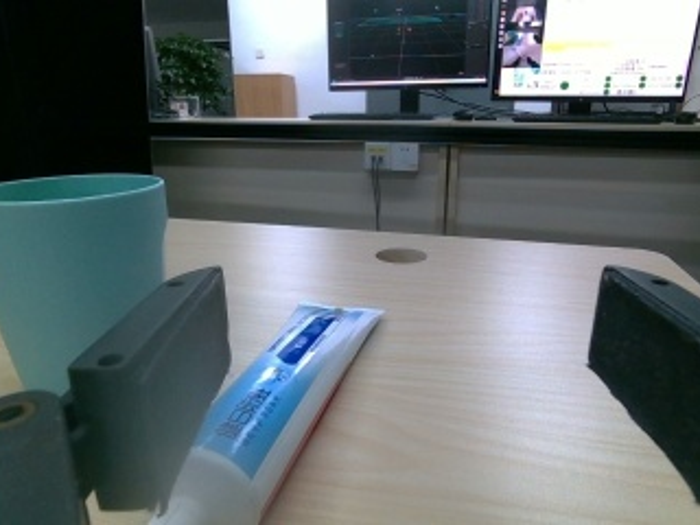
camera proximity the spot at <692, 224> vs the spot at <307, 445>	The spot at <307, 445>
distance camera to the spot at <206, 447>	14.9 cm
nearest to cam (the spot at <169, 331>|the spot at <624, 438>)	The spot at <169, 331>
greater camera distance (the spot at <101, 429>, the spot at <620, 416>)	The spot at <620, 416>
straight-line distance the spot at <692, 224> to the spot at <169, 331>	159.2 cm
